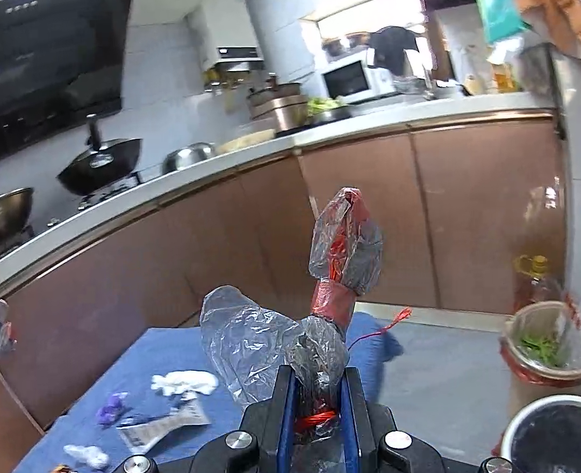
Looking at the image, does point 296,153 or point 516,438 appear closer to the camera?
point 516,438

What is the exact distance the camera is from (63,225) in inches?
25.27

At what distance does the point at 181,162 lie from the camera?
120.0cm

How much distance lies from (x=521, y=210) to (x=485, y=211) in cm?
11.5

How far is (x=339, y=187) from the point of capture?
120.5 cm

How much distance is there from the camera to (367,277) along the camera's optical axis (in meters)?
0.14

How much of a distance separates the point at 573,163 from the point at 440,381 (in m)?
0.75

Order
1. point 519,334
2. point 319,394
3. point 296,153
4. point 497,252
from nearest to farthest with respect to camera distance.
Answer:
point 319,394, point 519,334, point 497,252, point 296,153

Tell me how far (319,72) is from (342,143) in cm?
76.7

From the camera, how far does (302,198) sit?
4.199 feet

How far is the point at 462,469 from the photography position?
56 millimetres

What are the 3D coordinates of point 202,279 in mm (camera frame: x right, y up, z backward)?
(-255, -118, -939)

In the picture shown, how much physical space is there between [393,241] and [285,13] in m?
1.47

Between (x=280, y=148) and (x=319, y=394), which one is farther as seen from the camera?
(x=280, y=148)

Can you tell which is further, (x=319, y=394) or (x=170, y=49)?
(x=170, y=49)

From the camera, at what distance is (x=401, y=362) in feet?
3.41

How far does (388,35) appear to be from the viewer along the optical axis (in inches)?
44.48

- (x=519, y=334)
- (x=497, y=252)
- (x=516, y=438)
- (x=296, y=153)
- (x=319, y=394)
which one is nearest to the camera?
(x=319, y=394)

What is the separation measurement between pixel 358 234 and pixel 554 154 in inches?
35.97

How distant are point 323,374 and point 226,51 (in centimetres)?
179.3

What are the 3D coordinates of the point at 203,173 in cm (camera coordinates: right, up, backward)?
(-25.3, 19.1, -94.5)

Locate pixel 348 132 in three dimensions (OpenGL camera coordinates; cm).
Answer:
(18.9, 36.2, -109.1)

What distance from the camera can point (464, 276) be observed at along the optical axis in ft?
3.31
